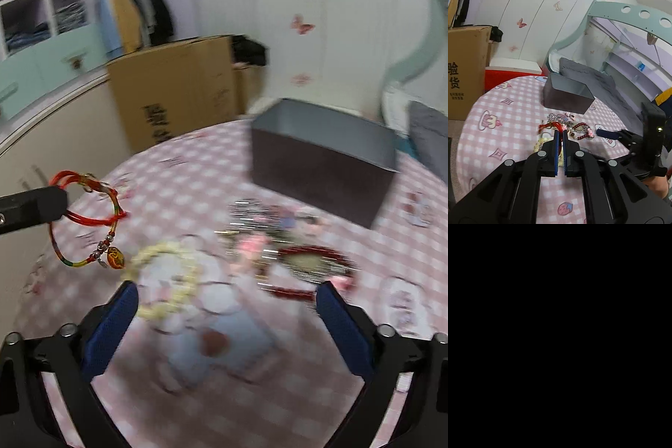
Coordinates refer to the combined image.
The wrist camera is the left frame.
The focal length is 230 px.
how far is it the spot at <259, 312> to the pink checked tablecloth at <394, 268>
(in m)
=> They're about 0.122 metres apart.
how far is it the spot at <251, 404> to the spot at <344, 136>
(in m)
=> They're about 0.267 metres apart.
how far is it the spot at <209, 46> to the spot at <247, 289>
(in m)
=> They're about 0.822 metres apart.
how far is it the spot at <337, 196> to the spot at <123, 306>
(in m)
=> They're about 0.181 metres apart.
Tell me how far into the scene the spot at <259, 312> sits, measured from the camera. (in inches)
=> Looks like 5.9 inches.
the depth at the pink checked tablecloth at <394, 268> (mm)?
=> That's 153 millimetres.
